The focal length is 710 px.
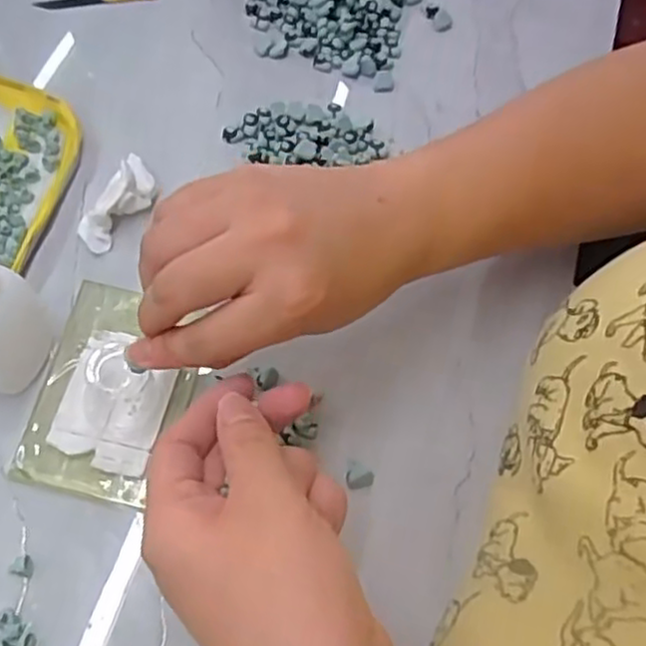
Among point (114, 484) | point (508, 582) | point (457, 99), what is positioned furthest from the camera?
point (457, 99)

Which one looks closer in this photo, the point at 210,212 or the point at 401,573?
the point at 210,212

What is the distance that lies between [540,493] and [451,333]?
12.7 centimetres

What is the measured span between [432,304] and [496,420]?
66 millimetres

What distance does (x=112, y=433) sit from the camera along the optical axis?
319 millimetres

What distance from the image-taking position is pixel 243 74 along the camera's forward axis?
17.64 inches

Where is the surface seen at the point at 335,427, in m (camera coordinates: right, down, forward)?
(0.005, 0.050, 0.346)

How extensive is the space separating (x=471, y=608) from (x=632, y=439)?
0.078 meters

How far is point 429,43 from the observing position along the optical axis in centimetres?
48.0

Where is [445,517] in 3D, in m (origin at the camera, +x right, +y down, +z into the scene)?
(0.054, 0.088, 0.331)

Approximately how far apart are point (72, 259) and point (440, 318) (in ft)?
0.634

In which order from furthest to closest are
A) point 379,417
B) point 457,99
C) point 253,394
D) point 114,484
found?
point 457,99
point 379,417
point 114,484
point 253,394

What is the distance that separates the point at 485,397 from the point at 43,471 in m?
0.214

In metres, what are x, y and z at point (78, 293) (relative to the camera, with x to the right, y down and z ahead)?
(-0.126, -0.015, 0.355)

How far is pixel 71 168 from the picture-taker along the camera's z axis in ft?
1.281

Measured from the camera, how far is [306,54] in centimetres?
46.1

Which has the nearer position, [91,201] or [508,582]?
[508,582]

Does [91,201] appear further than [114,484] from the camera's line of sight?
Yes

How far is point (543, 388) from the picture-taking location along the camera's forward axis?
11.18 inches

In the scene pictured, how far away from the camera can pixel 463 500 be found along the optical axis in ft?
1.101

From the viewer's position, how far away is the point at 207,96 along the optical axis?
44.0 centimetres

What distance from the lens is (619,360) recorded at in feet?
0.842

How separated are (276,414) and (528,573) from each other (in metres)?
0.100
